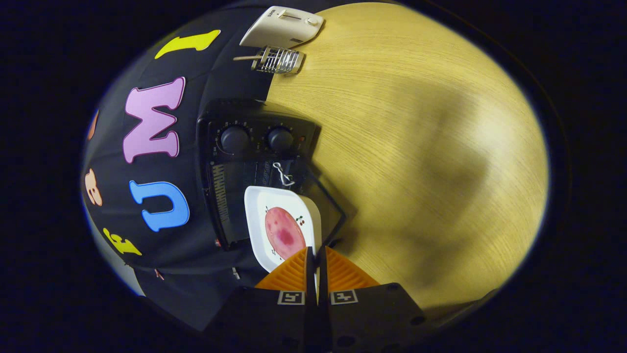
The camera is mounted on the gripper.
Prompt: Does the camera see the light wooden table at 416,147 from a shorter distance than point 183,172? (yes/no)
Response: Yes.

